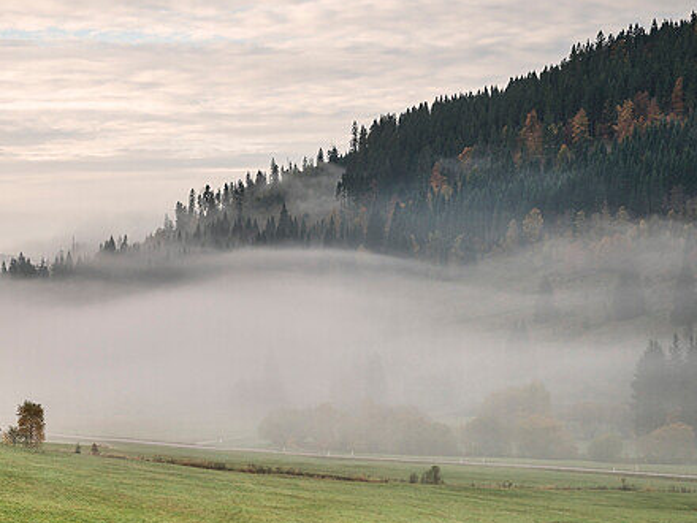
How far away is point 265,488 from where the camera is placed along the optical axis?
7790cm

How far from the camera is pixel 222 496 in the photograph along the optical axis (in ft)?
230

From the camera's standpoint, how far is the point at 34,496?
57319mm

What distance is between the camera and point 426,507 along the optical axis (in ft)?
253

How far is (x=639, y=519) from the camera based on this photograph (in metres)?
82.3
